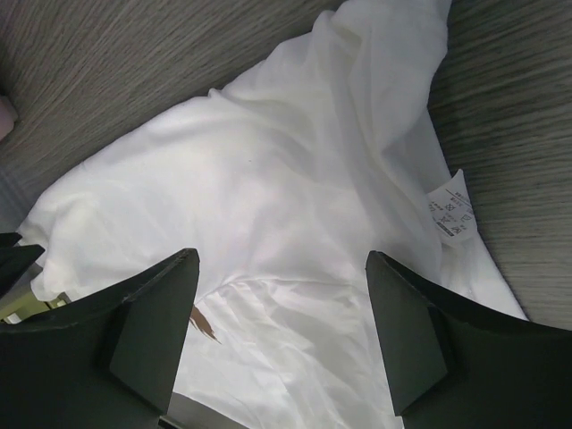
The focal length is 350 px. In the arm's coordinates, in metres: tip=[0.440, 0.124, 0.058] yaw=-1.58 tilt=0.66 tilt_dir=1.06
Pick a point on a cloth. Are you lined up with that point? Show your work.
Cloth: pixel (289, 173)
Going straight down, the gripper lands at: (319, 221)
Offset right in the image ≈ -0.019 m
Offset up in the image ≈ 0.019 m
Image right, in the arm's axes = (cos(yaw), sin(yaw)) = (cos(-1.58), sin(-1.58)) = (-0.009, -1.000)
Image up, in the arm's axes = (-sin(yaw), cos(yaw)) = (1.000, -0.009)
Move = offset right × image right + offset up × image up = -0.019 × (-0.009, -1.000) + 0.019 × (1.000, -0.009) = (0.019, 0.019) m
Goal = tip + move = (0.440, 0.124) + (0.019, 0.019) = (0.459, 0.143) m
Length of the move = √(0.019² + 0.019²) = 0.027 m
Lined up (within 0.02 m)? 0.027 ≥ 0.02, so no
